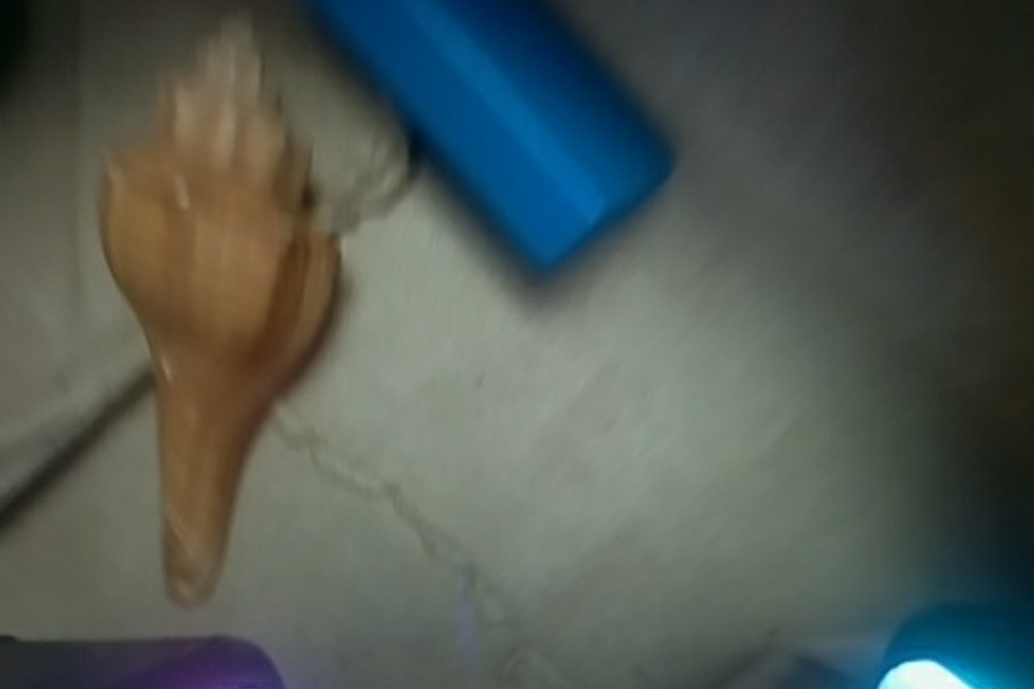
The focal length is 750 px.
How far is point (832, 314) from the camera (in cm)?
12.9
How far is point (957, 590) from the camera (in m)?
0.130
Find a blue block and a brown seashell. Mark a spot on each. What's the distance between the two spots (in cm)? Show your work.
Blue block: at (505, 96), depth ≈ 10.2 cm
Brown seashell: at (223, 262), depth ≈ 9.9 cm
Gap in the image plane ≈ 4.4 cm
Depth gap = 10.2 − 9.9 = 0.3 cm
Distance = √(gap in the image plane² + depth gap²) = √(4.4² + 0.3²) = 4.4 cm
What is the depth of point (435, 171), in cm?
12.8
